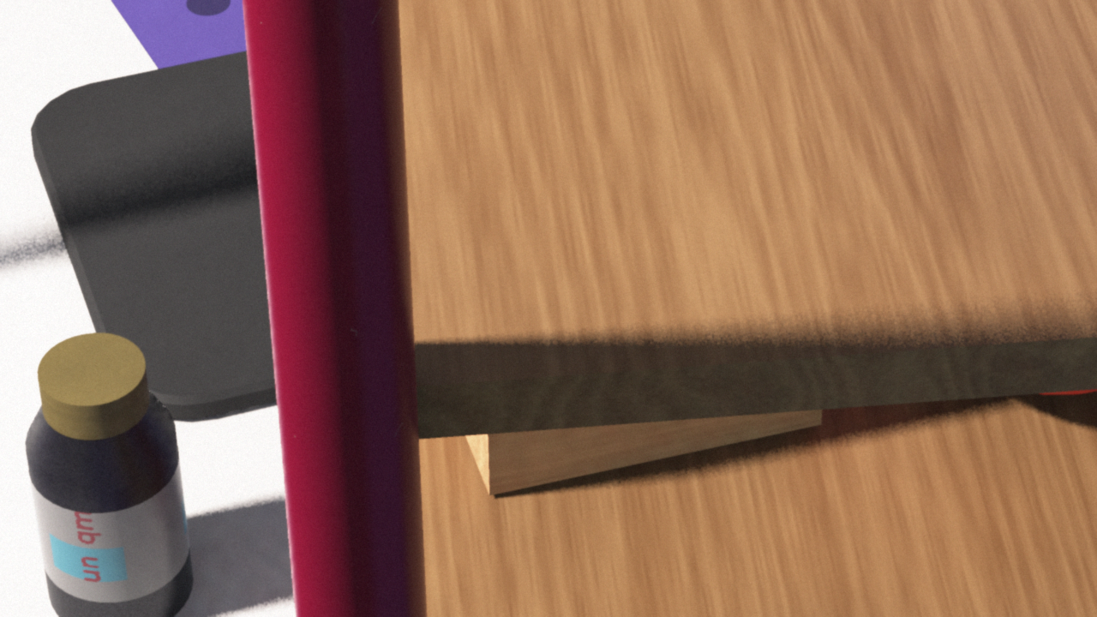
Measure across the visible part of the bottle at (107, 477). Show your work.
Physical size ≈ 4.2 cm
Opposite edges: (31, 486), (180, 469)
Size in the image = sqrt((180 - 31)^2 + (486 - 469)^2) = 150 px
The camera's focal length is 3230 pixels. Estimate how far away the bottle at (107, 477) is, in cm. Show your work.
Distance = focal length * physical size / size in the image = 3230 * 4.2 / 150 = 90.4 cm
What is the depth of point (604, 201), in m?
0.519
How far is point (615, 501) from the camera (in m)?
0.716
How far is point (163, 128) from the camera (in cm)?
110.0
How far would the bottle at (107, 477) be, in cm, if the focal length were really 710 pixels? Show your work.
Distance = focal length * physical size / size in the image = 710 * 4.2 / 150 = 19.9 cm
